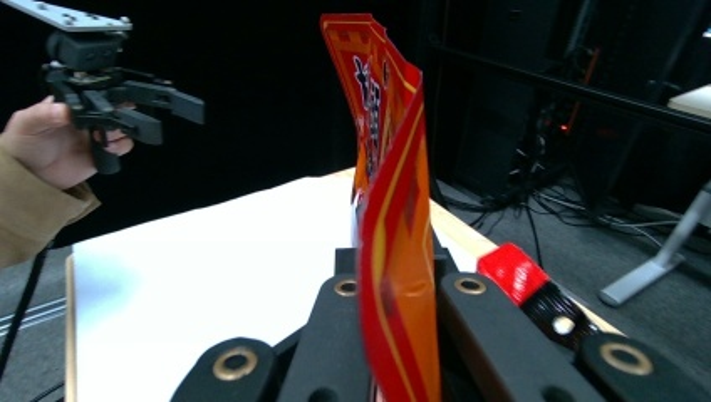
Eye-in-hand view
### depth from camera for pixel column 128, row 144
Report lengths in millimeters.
411 millimeters.

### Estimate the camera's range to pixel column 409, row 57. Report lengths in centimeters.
151.3 centimeters.

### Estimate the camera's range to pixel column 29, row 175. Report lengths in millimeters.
362 millimeters.

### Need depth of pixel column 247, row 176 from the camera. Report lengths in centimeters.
147.0 centimeters.

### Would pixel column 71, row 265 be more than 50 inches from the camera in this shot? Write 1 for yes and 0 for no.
0

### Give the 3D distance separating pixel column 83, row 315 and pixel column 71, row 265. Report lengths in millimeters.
109 millimeters.

